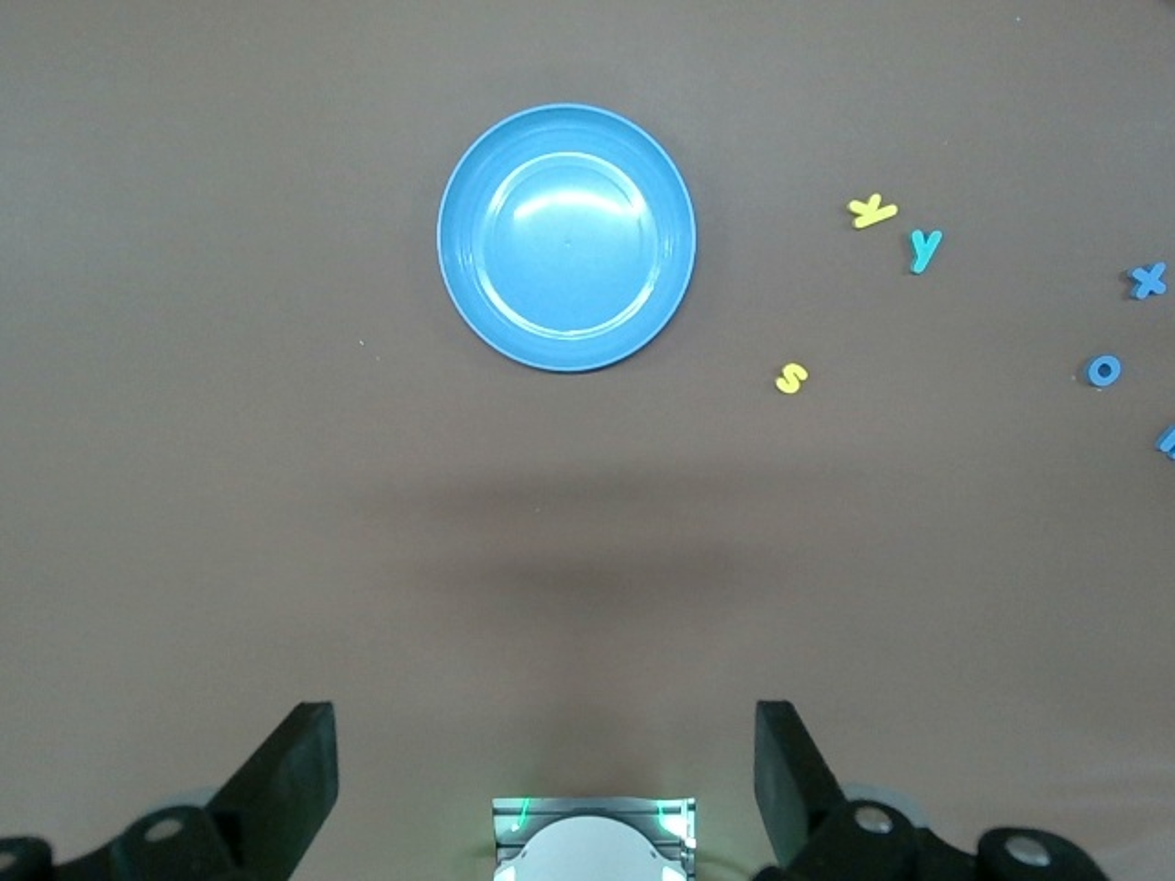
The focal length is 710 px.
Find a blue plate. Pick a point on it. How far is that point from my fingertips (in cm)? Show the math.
Where the fingertips would meet: pixel (548, 717), depth ≈ 16.4 cm
Blue plate: pixel (564, 224), depth ≈ 55.5 cm
Forward = object depth − fingertip depth = 55.5 − 16.4 = 39.1 cm
Right of the fingertips ≈ -1.2 cm
Down from the fingertips ≈ -23.7 cm
Straight-line distance = √(forward² + right² + down²) = √(39.1² + (-1.2)² + (-23.7)²) = 45.7 cm
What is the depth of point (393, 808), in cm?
68.5
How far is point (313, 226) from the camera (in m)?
0.565
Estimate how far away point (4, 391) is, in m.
0.602
